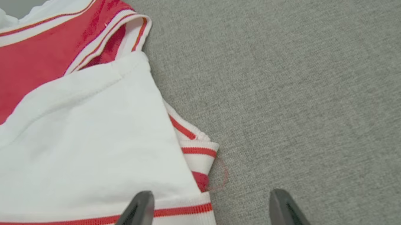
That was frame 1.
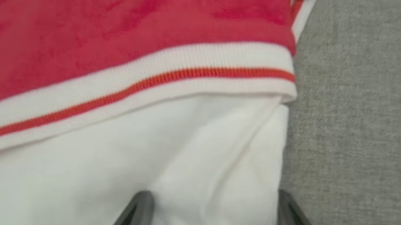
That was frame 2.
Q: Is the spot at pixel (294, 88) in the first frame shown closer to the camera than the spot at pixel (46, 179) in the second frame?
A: no
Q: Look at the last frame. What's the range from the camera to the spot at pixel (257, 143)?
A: approx. 9.5 centimeters
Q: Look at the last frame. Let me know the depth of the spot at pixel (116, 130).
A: approx. 9.9 centimeters
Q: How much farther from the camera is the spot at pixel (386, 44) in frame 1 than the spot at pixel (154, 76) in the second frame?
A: 6.7 centimeters
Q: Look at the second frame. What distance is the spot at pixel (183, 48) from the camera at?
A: approx. 10.0 centimeters
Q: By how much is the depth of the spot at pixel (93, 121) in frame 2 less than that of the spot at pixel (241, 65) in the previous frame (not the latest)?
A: 8.5 centimeters
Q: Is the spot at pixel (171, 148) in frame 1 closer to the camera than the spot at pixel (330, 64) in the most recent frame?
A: no
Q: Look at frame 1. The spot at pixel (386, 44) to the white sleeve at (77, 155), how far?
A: approx. 17.8 centimeters
